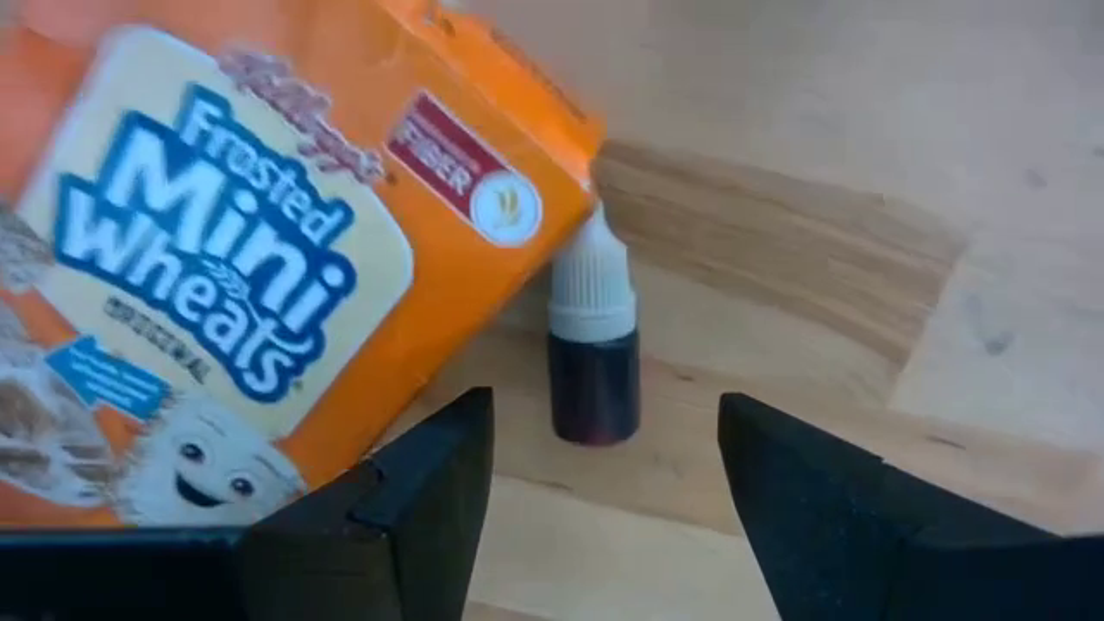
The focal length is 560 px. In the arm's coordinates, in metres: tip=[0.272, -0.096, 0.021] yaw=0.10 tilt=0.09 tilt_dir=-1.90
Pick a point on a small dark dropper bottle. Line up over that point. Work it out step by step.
Small dark dropper bottle: pixel (590, 345)
Going straight down, the gripper lands at: (608, 409)
Error right in the image ≈ -0.004 m
Error up in the image ≈ 0.013 m
Image right, in the arm's axes = (cos(yaw), sin(yaw)) = (cos(0.10), sin(0.10)) = (0.995, 0.100)
Image up, in the arm's axes = (-sin(yaw), cos(yaw)) = (-0.100, 0.995)
Move = error right × image right + error up × image up = -0.004 × (0.995, 0.100) + 0.013 × (-0.100, 0.995) = (-0.005, 0.013) m
Target = tip + move = (0.272, -0.096) + (-0.005, 0.013) = (0.267, -0.083) m
Length of the move = √((-0.005)² + 0.013²) = 0.014 m
Lined up before moving (within 0.02 m)? 0.014 < 0.02, so yes
